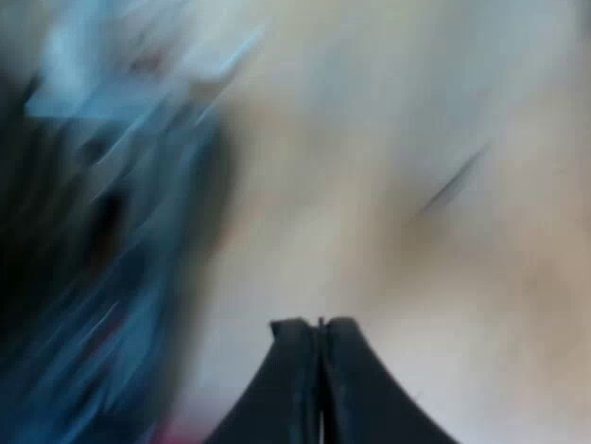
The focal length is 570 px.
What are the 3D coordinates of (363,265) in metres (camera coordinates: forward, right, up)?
(0.345, 0.041, -0.026)

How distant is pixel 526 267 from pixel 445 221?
5.3 cm

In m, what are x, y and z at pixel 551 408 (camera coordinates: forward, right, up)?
(0.303, 0.136, -0.099)

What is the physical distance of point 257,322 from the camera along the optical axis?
334 mm

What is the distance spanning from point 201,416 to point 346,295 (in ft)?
0.346

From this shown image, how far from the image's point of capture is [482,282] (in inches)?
13.19

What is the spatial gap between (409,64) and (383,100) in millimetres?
34

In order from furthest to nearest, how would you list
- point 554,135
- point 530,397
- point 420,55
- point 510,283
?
point 420,55
point 554,135
point 510,283
point 530,397

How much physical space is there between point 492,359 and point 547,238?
8.3 centimetres

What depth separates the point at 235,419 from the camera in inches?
3.17

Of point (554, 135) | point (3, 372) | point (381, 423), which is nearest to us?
point (381, 423)

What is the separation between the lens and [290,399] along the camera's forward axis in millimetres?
85

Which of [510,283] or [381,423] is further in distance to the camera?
[510,283]

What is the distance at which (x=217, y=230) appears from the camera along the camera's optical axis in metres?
0.353

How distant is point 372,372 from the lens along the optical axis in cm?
9.2

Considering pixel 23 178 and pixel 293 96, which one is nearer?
pixel 23 178

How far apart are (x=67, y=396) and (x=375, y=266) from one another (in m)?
0.181

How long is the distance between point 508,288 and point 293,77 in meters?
0.202

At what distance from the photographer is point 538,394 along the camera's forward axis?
30.7 centimetres

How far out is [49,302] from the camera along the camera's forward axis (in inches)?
11.64

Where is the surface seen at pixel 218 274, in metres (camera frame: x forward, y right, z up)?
(0.349, -0.047, -0.032)

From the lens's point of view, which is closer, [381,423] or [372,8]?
[381,423]

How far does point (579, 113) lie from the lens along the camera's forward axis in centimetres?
37.5
